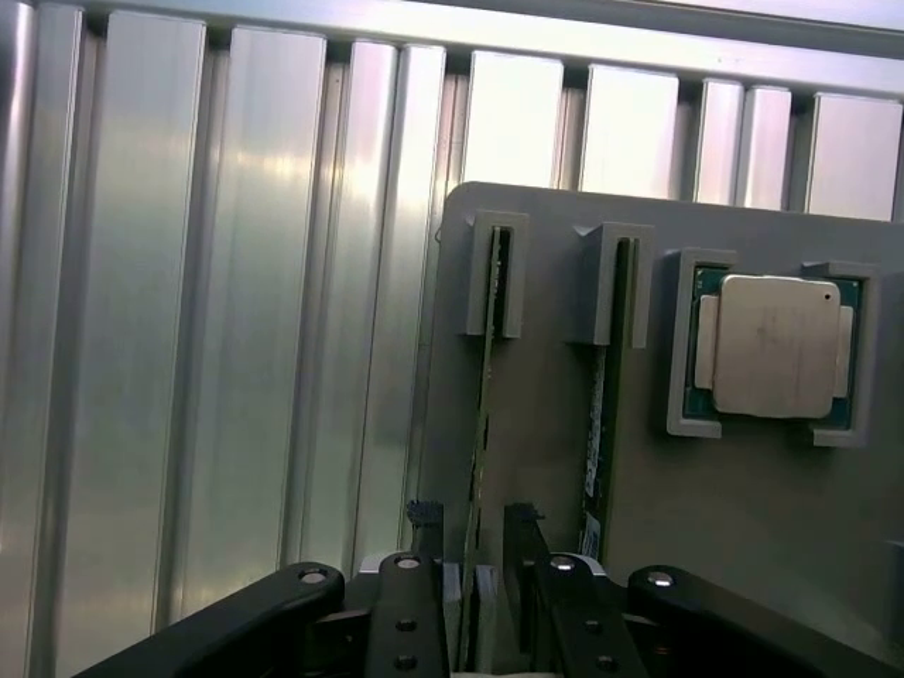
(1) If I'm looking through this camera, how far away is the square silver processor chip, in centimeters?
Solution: 16.9
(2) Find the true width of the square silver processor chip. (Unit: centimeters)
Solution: 3.9
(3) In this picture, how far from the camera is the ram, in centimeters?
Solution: 15.7
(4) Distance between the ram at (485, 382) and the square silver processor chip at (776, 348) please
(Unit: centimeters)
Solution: 9.1
